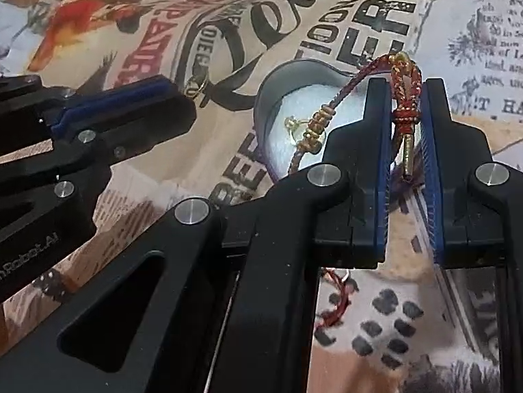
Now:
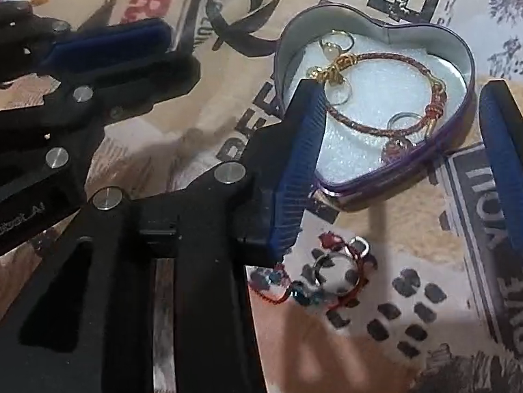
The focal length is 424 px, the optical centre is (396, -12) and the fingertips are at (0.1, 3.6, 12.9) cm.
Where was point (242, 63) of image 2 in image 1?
[227, 116]
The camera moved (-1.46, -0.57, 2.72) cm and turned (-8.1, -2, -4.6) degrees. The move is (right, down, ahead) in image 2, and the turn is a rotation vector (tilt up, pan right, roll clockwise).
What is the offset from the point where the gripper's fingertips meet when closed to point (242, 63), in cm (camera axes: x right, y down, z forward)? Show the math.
In image 1: (227, 116)
Lens distortion: too large to triangulate
Depth ~ 23.6 cm
Right of the camera ~ -9.1 cm
Down from the camera ~ 4.4 cm
From the fingertips = (right, down, depth) - fingertips = (-9.1, 4.4, 23.6) - (0.1, 3.6, 12.9) = (-9.2, 0.8, 10.7) cm
Between the fingers? no
